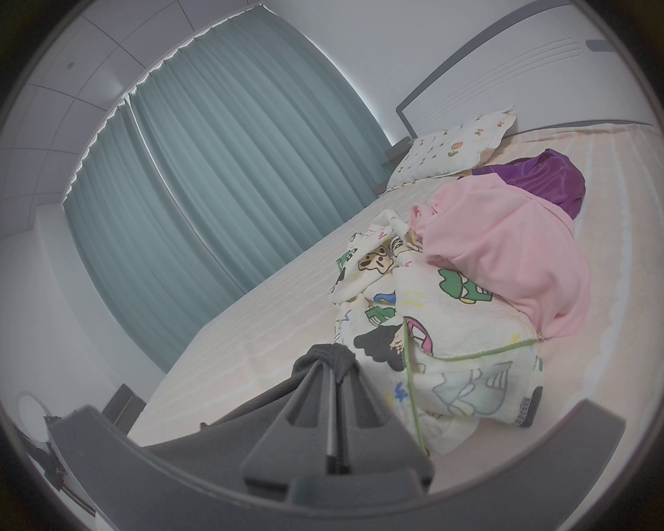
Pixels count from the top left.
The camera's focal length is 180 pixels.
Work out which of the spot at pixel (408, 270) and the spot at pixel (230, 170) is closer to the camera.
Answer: spot at pixel (408, 270)
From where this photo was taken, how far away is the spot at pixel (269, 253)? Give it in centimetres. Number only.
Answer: 136.4
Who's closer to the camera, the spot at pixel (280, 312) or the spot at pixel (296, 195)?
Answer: spot at pixel (280, 312)
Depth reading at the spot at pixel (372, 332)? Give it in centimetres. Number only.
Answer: 14.5
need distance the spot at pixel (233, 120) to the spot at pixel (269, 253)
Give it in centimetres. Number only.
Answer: 110.7
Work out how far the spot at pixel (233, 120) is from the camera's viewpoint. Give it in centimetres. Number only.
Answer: 104.1
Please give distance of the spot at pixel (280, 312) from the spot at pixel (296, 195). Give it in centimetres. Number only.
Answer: 107.3
